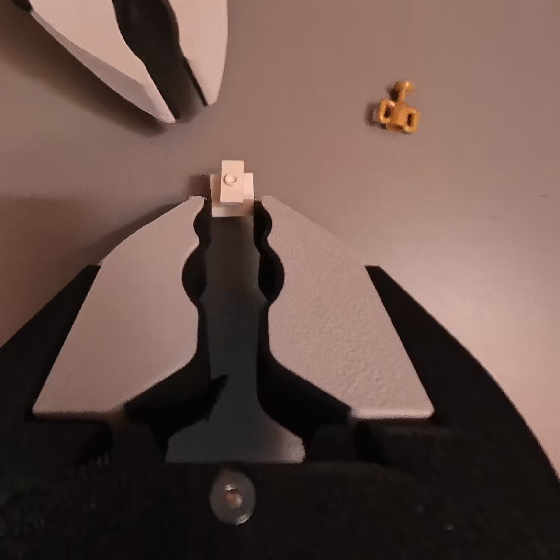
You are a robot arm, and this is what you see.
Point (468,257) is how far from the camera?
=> About 16.9 centimeters from the camera.
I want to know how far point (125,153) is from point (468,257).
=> It comes to 15.2 centimeters.
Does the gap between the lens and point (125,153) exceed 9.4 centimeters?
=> yep
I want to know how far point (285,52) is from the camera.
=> It's 16.2 centimeters away.
